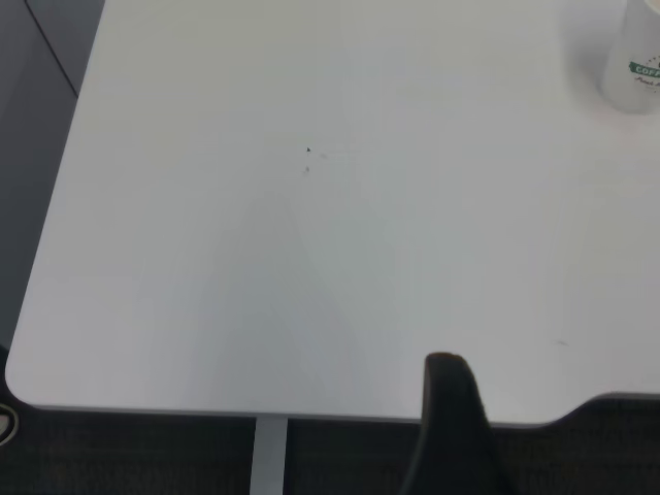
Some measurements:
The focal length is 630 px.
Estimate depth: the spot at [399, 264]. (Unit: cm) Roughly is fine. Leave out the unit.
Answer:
54
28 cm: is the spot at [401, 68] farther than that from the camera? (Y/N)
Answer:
Y
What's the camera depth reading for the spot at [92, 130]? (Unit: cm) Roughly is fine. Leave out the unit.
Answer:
60
